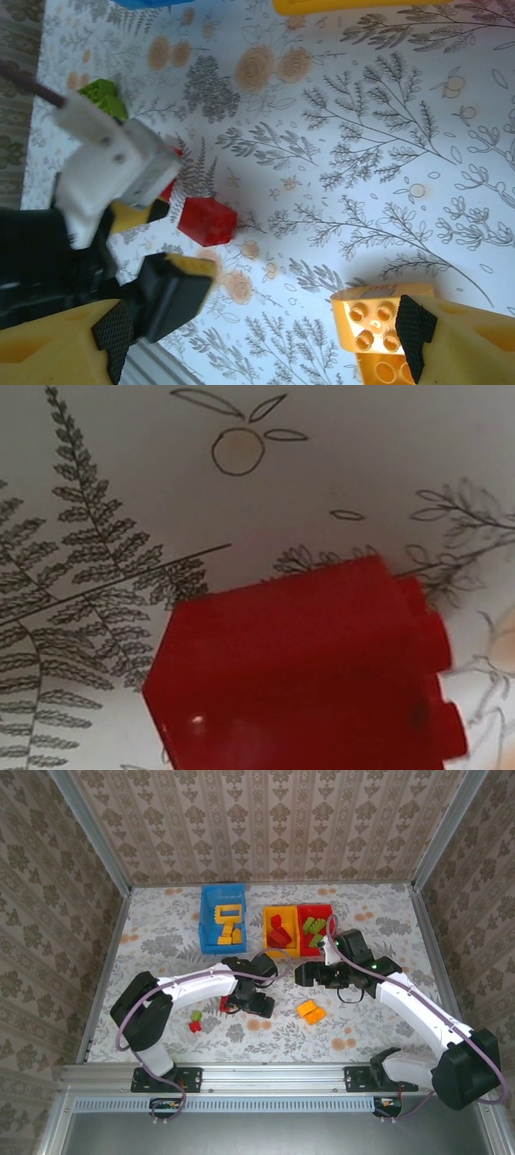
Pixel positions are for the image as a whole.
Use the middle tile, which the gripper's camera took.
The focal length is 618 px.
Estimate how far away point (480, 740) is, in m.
0.128
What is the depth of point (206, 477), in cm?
10.3
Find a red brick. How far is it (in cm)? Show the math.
Location: (293, 706)
Edges: (162, 739), (444, 670)
Size in pixels = sqrt((444 - 162)^2 + (739 - 670)^2) = 290 px
Actual size ≈ 4.1 cm
Distance = focal length * actual size / size in pixels = 618 * 4.1 / 290 = 8.7 cm
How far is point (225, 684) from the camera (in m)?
0.083
